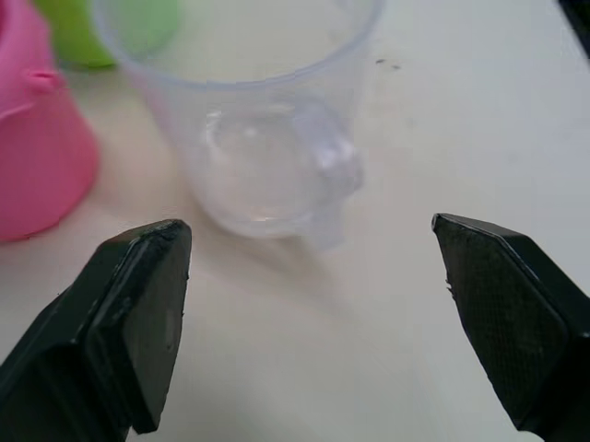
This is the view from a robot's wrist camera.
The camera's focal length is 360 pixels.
If I'm looking through this camera, how far away is the surface at <150, 406>? Answer: Approximately 0.065 m.
If I'm looking through this camera, how far away is the surface at <450, 254>? Answer: Approximately 0.094 m.
If I'm looking through this camera, how far away is the surface at <108, 242>? Answer: Approximately 0.073 m.
If I'm looking through this camera, how far away is the surface at <569, 304>? Answer: Approximately 0.058 m.
